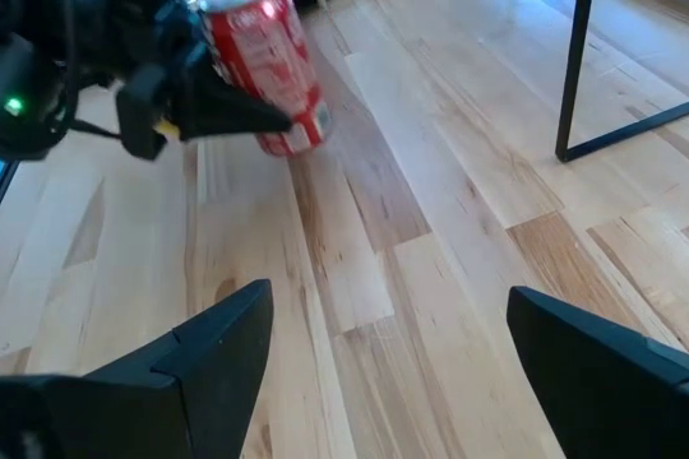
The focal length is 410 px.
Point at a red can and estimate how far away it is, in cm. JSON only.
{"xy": [255, 36], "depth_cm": 25.2}
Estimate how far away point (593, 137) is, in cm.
31.1
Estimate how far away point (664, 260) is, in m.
0.239
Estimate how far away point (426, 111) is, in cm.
37.6
